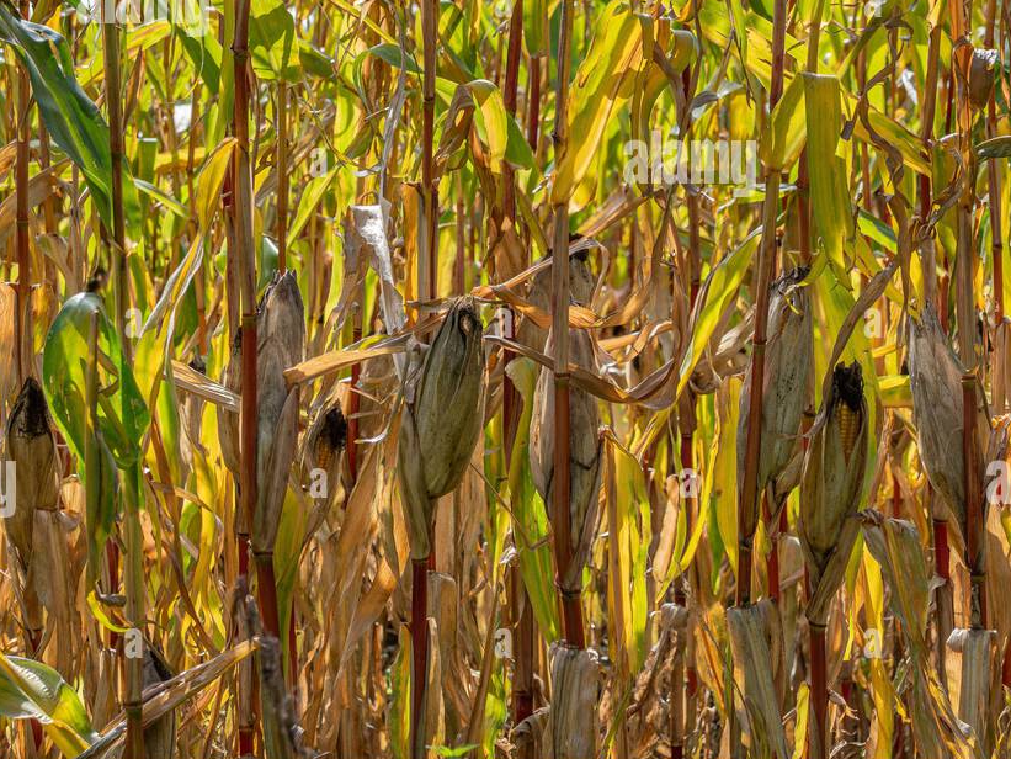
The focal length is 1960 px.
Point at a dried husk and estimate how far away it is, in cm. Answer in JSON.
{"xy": [277, 402], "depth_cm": 175.0}
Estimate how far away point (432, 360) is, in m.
1.689
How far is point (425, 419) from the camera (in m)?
1.688
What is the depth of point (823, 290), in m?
1.769
